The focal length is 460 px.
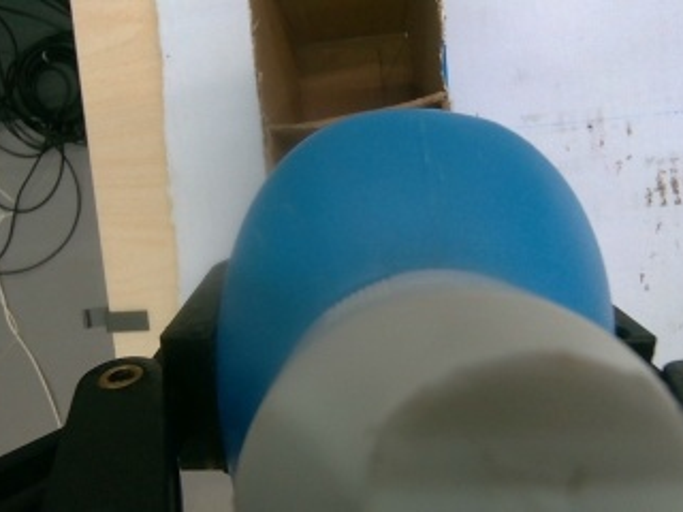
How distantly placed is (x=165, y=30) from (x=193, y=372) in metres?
0.42

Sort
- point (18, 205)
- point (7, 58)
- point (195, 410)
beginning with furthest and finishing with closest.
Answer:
point (18, 205)
point (7, 58)
point (195, 410)

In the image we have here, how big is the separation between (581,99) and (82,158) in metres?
1.11

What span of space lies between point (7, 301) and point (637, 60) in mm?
1396

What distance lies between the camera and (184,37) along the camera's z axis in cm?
41.4

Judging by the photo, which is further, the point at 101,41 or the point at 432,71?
the point at 101,41

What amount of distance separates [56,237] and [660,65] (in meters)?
1.25

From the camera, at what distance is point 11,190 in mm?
1147

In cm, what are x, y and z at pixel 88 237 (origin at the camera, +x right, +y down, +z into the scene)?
(-62.7, -4.5, 114.2)

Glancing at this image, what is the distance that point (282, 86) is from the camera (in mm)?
310

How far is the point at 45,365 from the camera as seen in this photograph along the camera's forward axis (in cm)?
119.3

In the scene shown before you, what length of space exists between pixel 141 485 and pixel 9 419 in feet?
4.92

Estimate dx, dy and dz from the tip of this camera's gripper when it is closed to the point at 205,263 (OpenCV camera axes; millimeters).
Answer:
(-136, -1, 318)

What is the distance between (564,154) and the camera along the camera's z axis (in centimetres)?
39.4

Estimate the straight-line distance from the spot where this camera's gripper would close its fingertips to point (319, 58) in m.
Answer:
0.34

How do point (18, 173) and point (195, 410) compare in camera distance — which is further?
point (18, 173)

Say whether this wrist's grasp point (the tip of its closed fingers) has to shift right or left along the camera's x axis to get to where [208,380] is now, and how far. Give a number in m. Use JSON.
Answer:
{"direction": "left", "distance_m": 0.034}

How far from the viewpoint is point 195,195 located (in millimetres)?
427

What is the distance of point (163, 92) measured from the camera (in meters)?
0.43

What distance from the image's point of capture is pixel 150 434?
0.07 metres

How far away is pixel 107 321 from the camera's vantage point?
46.6 centimetres

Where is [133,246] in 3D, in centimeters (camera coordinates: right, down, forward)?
(-20.5, -0.9, 45.4)

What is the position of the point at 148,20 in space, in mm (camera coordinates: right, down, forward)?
(-179, -218, 426)

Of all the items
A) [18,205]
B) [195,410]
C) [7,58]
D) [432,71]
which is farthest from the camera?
[18,205]

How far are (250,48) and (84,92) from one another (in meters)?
0.17

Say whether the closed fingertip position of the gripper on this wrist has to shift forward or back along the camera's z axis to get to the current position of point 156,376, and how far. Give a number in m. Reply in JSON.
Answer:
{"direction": "back", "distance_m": 0.034}

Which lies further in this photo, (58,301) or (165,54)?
(58,301)
